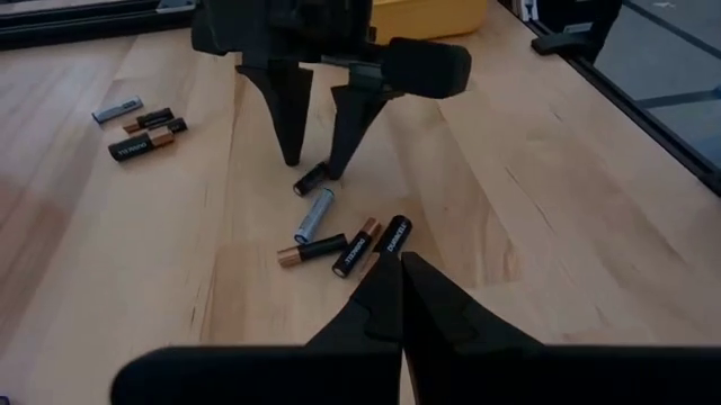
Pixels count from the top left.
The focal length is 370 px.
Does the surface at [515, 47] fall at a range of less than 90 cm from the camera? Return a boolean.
true

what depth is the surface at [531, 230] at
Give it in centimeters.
23.3 cm

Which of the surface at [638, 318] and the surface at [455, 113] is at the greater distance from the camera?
the surface at [455, 113]

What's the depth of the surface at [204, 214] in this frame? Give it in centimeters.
25.7 cm

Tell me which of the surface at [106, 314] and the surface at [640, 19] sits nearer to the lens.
the surface at [106, 314]

